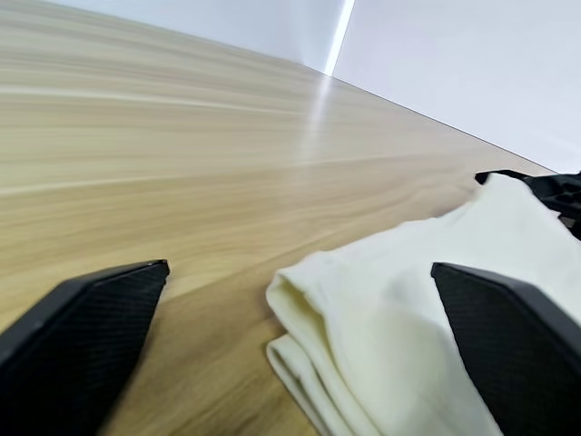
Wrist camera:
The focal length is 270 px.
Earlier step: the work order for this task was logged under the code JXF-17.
- Depth comparison between the point at (x=212, y=358) and the point at (x=70, y=198): which is farther?
= point at (x=70, y=198)
- Find the distance between the point at (x=556, y=254) and the camera. Give it in m. Leave out the unit.
= 0.160
- Check: the point at (x=564, y=74) nearer than 1 metre to camera?
= yep
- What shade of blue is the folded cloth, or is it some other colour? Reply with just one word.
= White
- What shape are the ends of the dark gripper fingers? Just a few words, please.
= Blocky with angled edges
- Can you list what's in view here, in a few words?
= Folded fabric, wood-grain surface, black gripper parts
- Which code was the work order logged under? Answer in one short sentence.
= The work order was logged under JXF-17.
- Range to the spot near (x=418, y=299)? Give it in m. Leave out the unit.
= 0.108
